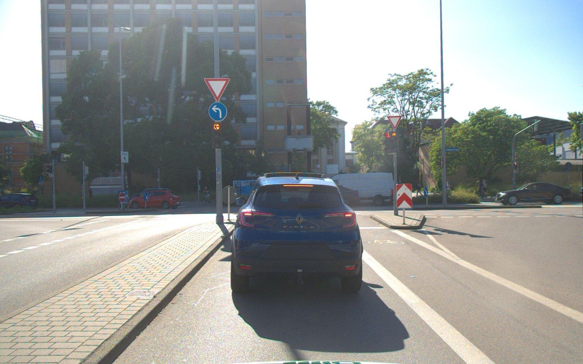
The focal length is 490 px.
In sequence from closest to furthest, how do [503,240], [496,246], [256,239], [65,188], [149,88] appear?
[256,239]
[496,246]
[503,240]
[149,88]
[65,188]

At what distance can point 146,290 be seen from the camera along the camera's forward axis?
6.23 metres

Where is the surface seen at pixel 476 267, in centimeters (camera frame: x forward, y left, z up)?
(873, -321, -151)

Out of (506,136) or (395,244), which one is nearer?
(395,244)

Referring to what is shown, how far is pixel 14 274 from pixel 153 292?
3632 millimetres

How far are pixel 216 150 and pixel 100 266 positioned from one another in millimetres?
46479

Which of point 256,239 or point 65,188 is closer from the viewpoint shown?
point 256,239

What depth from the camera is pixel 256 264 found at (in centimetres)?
616

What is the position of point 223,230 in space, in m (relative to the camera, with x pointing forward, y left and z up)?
(13.81, 2.07, -1.37)

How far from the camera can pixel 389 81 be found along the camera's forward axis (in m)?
69.3

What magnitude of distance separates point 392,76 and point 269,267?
69045 millimetres

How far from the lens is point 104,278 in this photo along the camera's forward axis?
7.03m

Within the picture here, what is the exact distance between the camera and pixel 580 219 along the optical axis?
17189 millimetres

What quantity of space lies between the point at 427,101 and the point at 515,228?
54.1 meters

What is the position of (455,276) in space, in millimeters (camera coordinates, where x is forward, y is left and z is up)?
(7984, -2584, -1514)

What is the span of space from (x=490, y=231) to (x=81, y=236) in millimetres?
12122

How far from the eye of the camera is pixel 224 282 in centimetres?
733

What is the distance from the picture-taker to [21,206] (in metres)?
36.8

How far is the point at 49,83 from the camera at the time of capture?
79.8m

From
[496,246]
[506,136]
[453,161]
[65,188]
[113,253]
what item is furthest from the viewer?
[65,188]

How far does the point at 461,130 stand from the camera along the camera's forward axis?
152ft

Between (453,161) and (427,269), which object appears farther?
(453,161)

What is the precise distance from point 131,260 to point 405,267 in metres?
4.83
